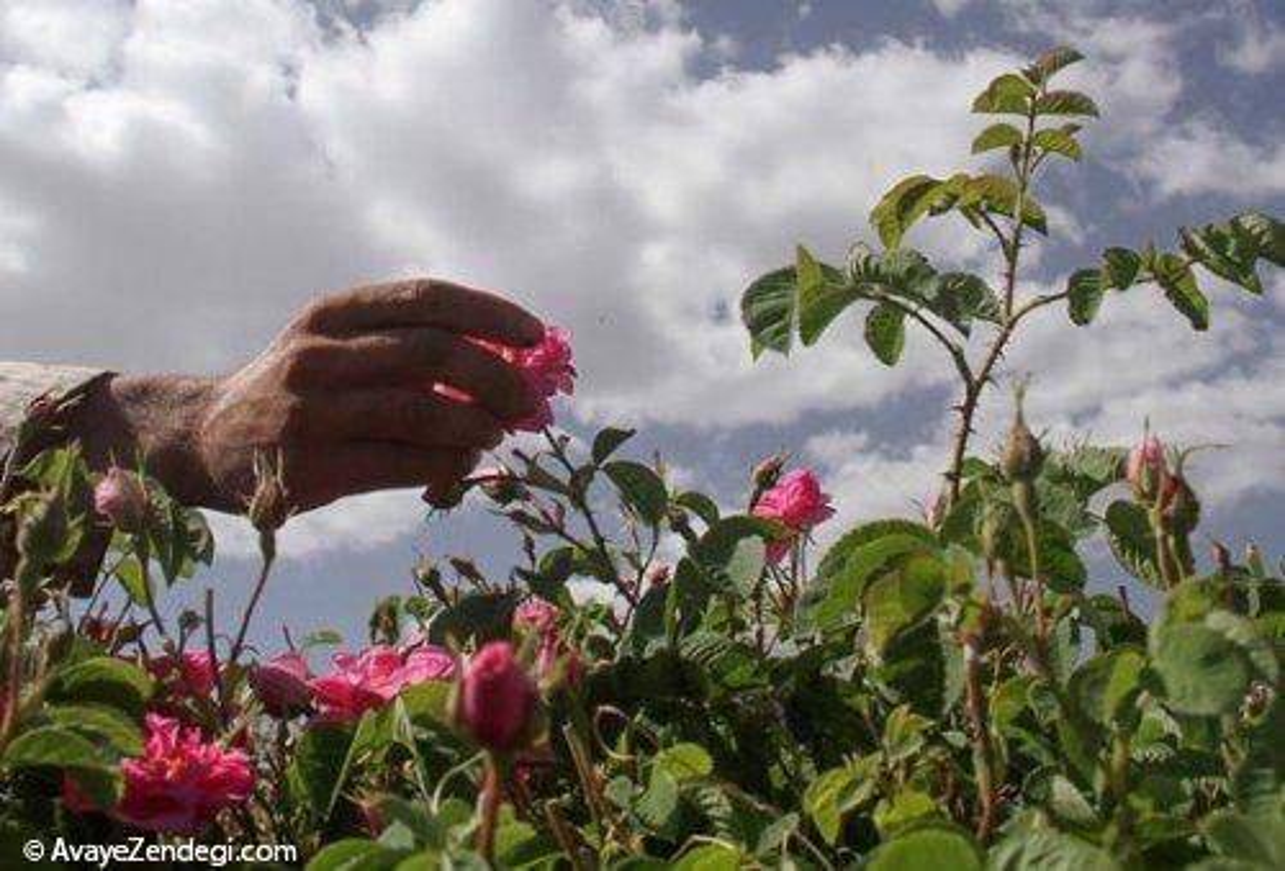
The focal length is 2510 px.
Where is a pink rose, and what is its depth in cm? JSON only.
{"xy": [376, 679], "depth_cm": 97.3}
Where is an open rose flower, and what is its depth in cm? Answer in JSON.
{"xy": [173, 782], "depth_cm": 85.6}
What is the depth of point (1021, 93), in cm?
112.6
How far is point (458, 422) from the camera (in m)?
1.174
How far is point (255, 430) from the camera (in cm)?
129.7
